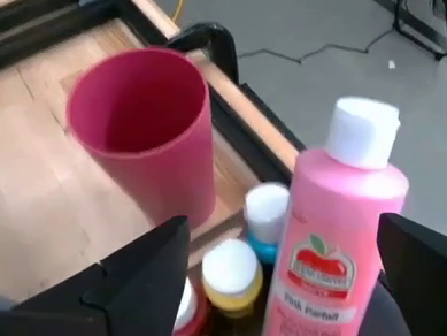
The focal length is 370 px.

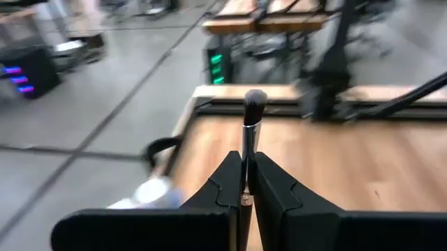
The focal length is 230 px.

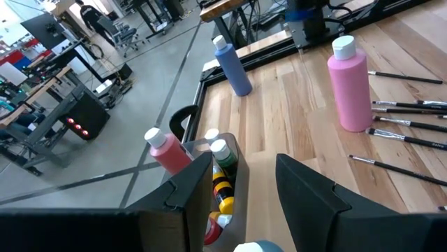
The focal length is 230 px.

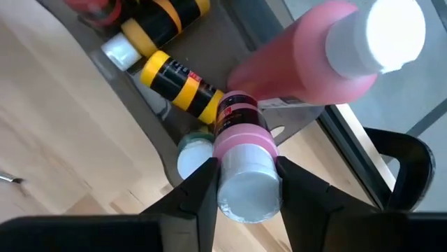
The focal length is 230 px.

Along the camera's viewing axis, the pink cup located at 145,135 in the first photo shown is 26.0 centimetres out.
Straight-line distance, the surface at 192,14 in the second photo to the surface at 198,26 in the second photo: 96.8 centimetres.
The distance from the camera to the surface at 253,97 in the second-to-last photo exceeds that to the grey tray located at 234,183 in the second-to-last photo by 20.5 centimetres.
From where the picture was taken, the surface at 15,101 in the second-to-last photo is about 264.9 centimetres away.
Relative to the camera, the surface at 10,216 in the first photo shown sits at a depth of 32.2 centimetres.
